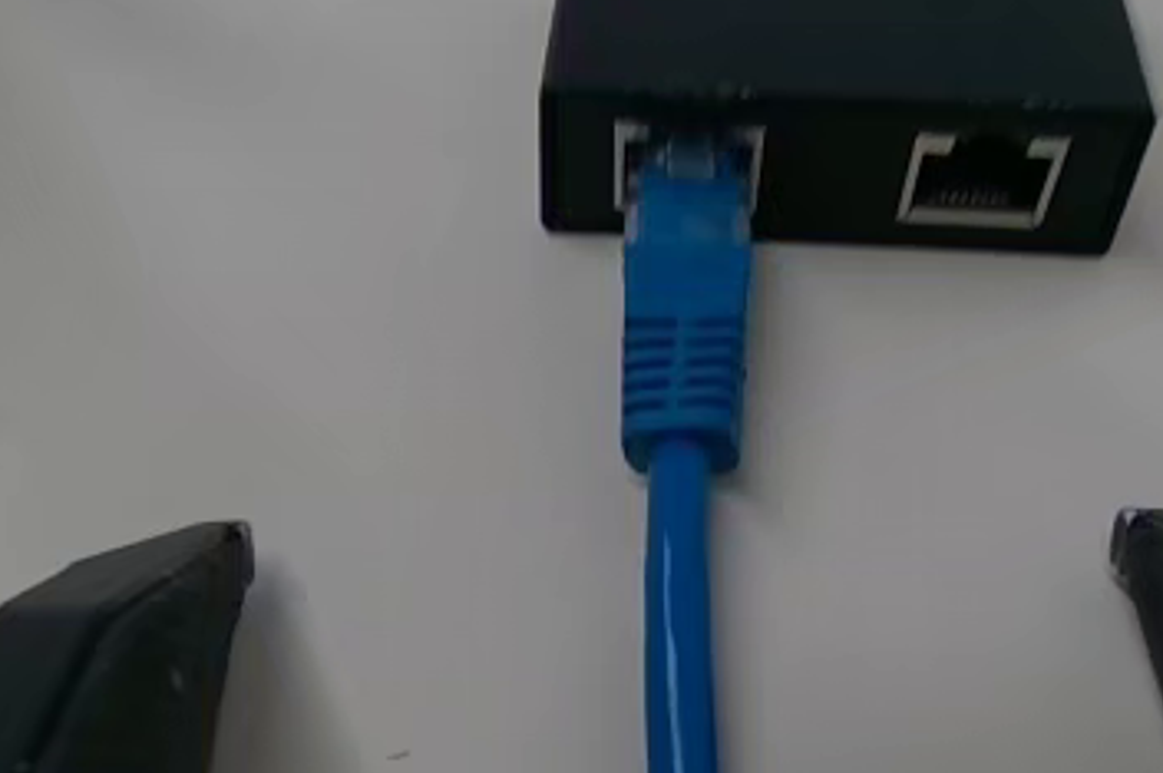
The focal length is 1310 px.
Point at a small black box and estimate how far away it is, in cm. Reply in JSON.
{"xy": [897, 21], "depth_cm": 11.9}
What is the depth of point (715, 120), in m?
0.115
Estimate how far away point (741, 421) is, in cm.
10.6
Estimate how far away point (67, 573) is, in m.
0.082
